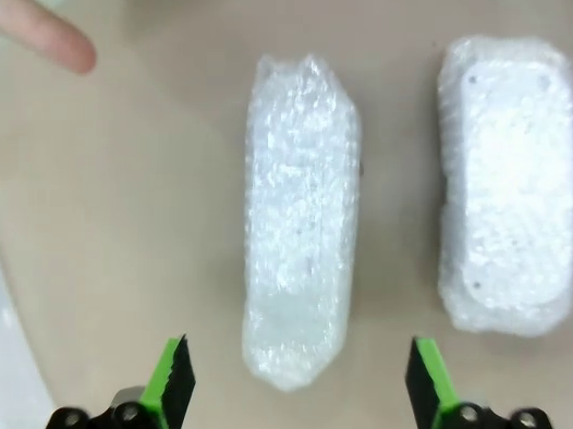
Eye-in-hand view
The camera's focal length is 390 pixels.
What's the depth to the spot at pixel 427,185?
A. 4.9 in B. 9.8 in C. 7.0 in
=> B.
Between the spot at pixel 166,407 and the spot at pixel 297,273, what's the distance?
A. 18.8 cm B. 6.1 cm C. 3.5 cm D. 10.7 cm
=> D.
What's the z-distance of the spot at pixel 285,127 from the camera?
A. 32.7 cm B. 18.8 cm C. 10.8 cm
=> B.
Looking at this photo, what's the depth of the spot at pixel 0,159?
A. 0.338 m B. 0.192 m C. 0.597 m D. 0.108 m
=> A.
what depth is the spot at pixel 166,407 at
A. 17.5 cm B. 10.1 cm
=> B.
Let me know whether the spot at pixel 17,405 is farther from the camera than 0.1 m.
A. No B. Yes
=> B.
